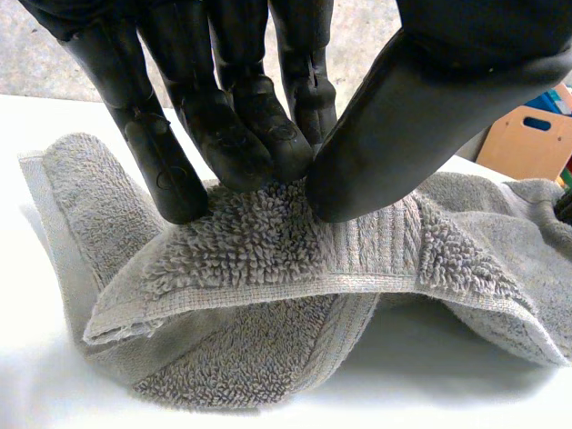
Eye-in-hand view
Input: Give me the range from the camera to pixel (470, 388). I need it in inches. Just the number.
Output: 7.9
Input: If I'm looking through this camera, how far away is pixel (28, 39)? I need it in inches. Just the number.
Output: 21.3
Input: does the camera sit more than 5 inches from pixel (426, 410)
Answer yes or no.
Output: Yes.
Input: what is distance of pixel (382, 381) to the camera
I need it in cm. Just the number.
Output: 19.4
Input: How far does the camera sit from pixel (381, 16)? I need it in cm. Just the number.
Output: 86.8
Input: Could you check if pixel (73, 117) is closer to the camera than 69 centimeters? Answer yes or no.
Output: Yes.
